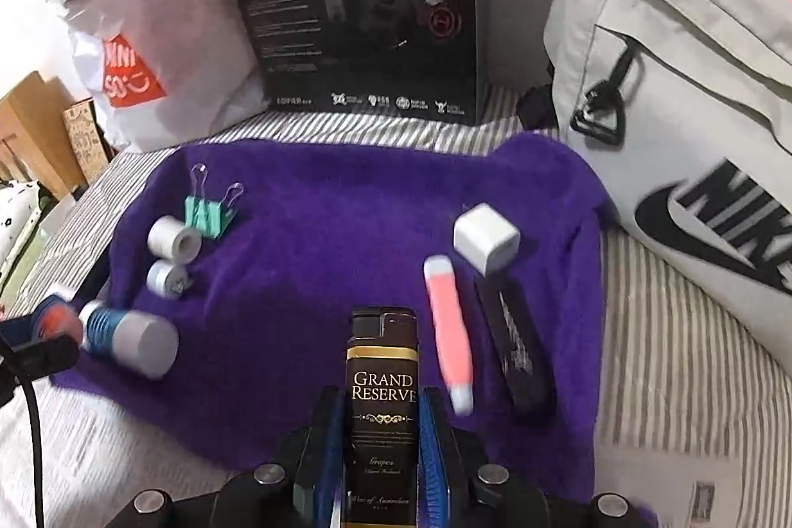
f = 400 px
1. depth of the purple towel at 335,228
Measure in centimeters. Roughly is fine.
Roughly 26 centimeters.
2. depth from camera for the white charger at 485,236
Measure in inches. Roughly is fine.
That's 8 inches.
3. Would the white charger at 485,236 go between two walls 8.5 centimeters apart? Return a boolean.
true
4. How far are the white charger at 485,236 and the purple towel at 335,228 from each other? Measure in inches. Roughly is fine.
It comes to 4 inches.
